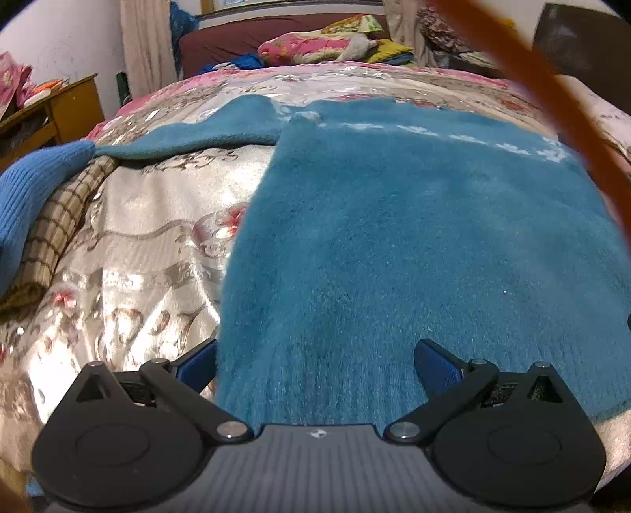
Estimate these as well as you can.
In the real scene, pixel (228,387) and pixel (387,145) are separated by 274 mm, point to point.
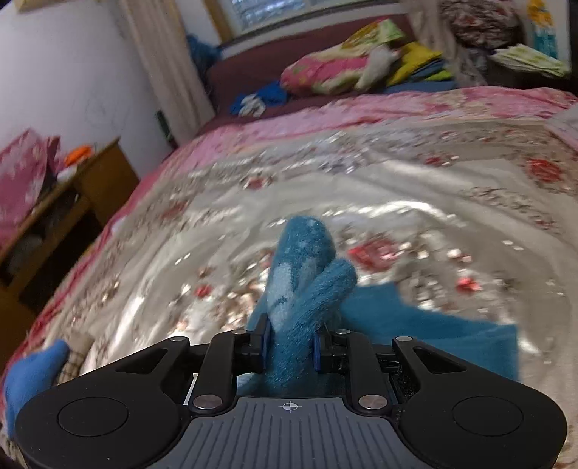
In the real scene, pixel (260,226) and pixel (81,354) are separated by 458 mm, point to point.
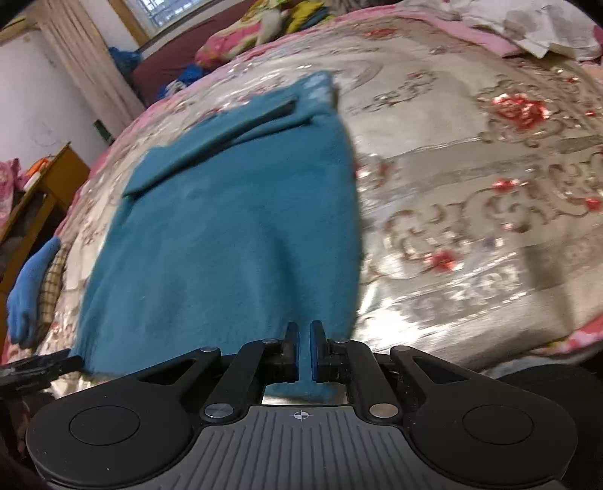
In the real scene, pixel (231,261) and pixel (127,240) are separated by 235 mm, point to point.
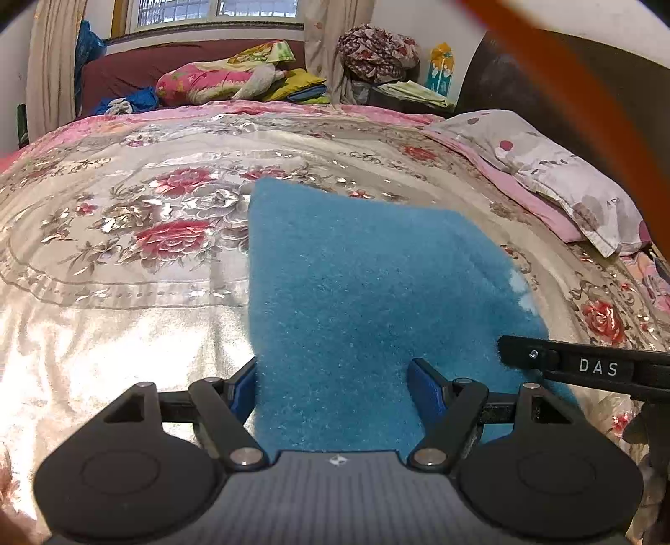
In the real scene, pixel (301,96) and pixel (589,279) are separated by 1663 mm, point to point.
